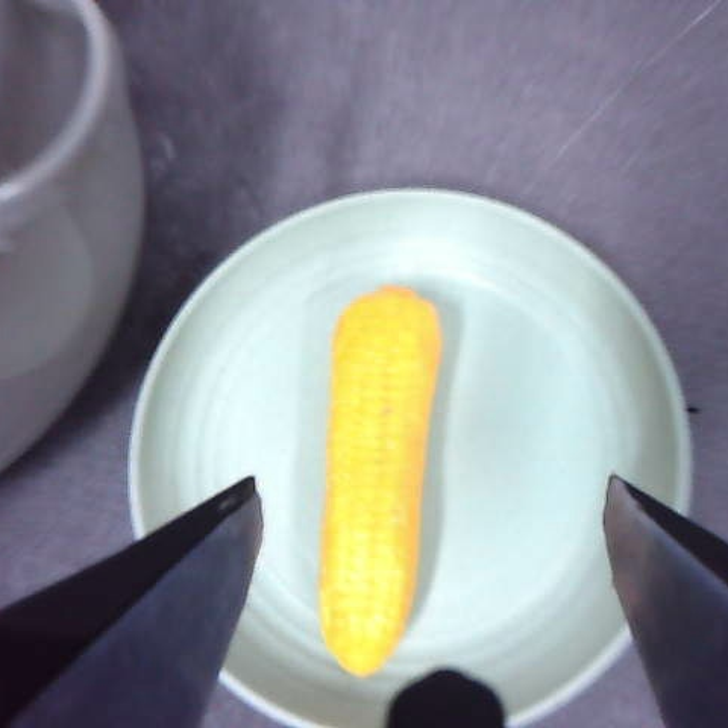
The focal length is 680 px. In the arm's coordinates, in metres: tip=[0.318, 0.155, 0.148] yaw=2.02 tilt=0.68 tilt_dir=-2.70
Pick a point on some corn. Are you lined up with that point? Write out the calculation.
Corn: at (387, 332)
Going straight down, the gripper lands at: (428, 536)
Error right in the image ≈ -0.017 m
Error up in the image ≈ 0.067 m
Image right, in the arm's axes = (cos(yaw), sin(yaw)) = (cos(2.02), sin(2.02)) = (-0.434, 0.901)
Image up, in the arm's axes = (-sin(yaw), cos(yaw)) = (-0.901, -0.434)
Move = error right · image right + error up · image up = -0.017 · (-0.434, 0.901) + 0.067 · (-0.901, -0.434) = (-0.053, -0.044) m
Target = tip + move = (0.318, 0.155) + (-0.053, -0.044) = (0.265, 0.111) m
Length of the move = √((-0.053)² + (-0.044)²) = 0.069 m
Lined up (within 0.02 m)? 0.069 ≥ 0.02, so no
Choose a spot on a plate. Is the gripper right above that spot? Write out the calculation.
Plate: at (560, 395)
Going straight down, the gripper lands at: (428, 536)
Error right in the image ≈ 0.051 m
Error up in the image ≈ 0.054 m
Image right, in the arm's axes = (cos(yaw), sin(yaw)) = (cos(2.02), sin(2.02)) = (-0.434, 0.901)
Image up, in the arm's axes = (-sin(yaw), cos(yaw)) = (-0.901, -0.434)
Move = error right · image right + error up · image up = 0.051 · (-0.434, 0.901) + 0.054 · (-0.901, -0.434) = (-0.071, 0.023) m
Target = tip + move = (0.318, 0.155) + (-0.071, 0.023) = (0.247, 0.178) m
Length of the move = √((-0.071)² + 0.023²) = 0.075 m
Lined up (within 0.02 m)? 0.075 ≥ 0.02, so no
